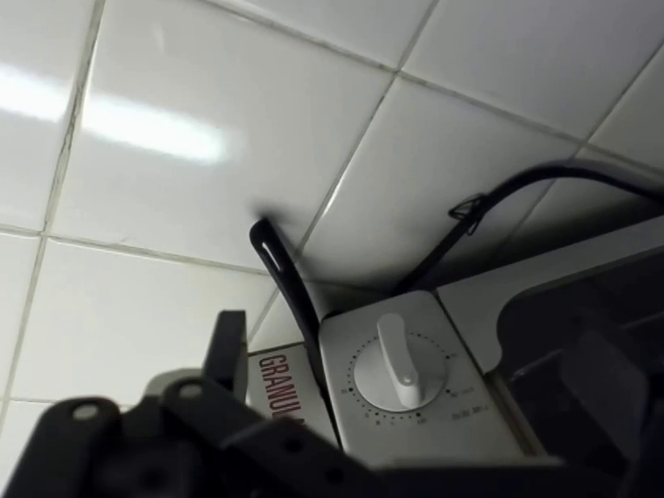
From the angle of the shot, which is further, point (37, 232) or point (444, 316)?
point (444, 316)

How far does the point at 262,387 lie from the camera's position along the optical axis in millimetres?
308

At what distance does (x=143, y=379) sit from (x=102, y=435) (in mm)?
235

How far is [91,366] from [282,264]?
0.121 meters

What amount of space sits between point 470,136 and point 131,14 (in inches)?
6.00

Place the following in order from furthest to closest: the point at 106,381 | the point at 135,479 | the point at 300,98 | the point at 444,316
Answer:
the point at 106,381, the point at 444,316, the point at 300,98, the point at 135,479

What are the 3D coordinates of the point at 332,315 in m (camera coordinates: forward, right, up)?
(0.320, 0.000, -0.036)

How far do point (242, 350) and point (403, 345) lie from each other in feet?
0.416

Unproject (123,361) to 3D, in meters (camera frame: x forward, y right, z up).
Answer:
(0.307, -0.111, -0.060)

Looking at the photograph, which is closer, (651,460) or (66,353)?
(651,460)

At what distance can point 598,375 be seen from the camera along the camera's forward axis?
146 millimetres

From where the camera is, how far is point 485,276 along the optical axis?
0.292 m

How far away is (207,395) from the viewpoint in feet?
0.371

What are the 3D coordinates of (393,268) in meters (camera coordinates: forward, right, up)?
(0.314, 0.032, -0.010)

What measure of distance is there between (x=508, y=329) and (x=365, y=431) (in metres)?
0.081

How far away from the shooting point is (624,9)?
249 millimetres

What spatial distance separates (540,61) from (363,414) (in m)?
0.166

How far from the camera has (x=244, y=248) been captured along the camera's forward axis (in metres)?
0.279

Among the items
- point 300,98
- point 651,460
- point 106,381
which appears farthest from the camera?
point 106,381

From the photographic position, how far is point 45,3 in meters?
0.189

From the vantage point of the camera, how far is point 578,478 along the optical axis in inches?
3.74

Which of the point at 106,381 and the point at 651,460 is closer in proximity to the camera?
the point at 651,460

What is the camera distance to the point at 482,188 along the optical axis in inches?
11.56
